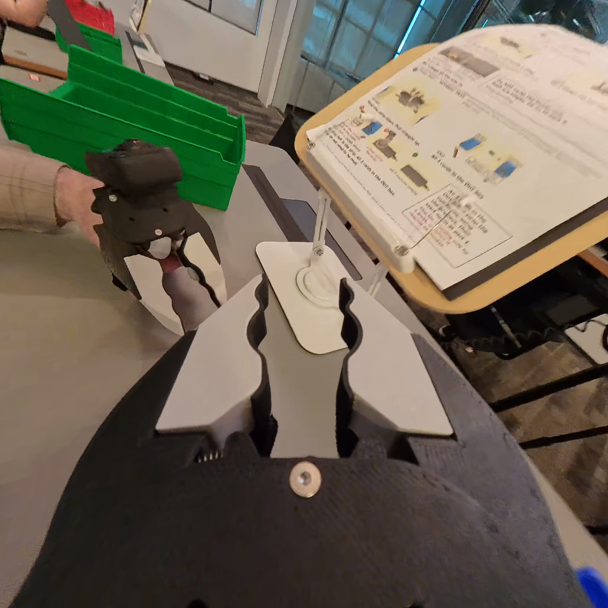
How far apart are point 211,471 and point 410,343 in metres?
0.07

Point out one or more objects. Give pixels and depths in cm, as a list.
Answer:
- instruction sheet [477, 148]: 26.9 cm
- blue bin [590, 580]: 19.1 cm

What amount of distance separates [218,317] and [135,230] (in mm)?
197

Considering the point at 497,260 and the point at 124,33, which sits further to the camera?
the point at 124,33

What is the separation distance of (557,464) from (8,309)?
296.0 centimetres

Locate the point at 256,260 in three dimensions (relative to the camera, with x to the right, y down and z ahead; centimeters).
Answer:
(-7.8, -7.2, 42.2)

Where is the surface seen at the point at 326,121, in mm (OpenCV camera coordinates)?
(31, -255, 356)

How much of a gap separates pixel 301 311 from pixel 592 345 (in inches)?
177.20

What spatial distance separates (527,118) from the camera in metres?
0.26

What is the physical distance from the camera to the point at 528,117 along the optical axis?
263 mm

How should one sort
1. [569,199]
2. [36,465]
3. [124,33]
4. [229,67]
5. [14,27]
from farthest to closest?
1. [229,67]
2. [124,33]
3. [14,27]
4. [569,199]
5. [36,465]

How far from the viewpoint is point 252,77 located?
14.515ft

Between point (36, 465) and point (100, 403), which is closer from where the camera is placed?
point (36, 465)

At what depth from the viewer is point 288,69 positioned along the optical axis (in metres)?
4.29

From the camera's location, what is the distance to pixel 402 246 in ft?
0.79

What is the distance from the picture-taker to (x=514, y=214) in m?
0.24

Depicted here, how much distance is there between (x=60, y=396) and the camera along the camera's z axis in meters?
0.22

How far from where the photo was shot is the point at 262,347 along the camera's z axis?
32.3cm
